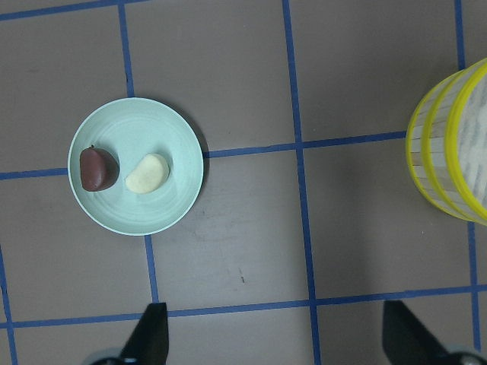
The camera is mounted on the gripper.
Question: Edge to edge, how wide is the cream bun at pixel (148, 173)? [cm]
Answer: 4 cm

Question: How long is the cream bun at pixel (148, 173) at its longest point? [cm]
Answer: 6 cm

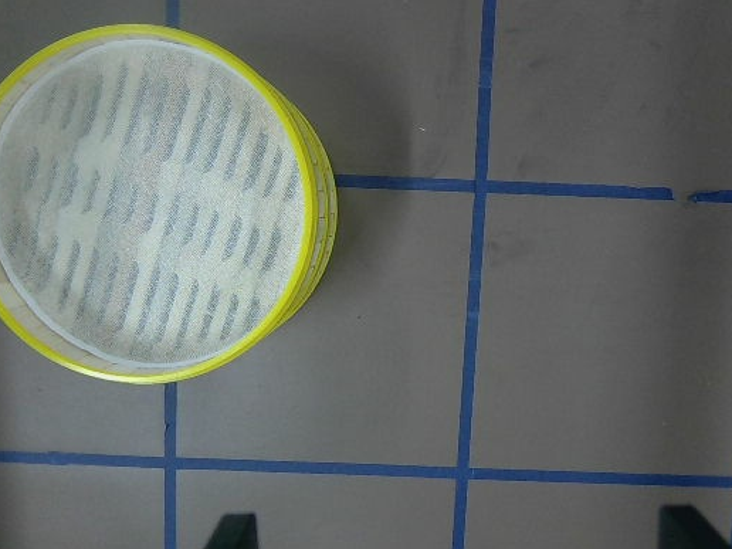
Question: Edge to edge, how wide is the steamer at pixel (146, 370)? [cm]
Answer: 21 cm

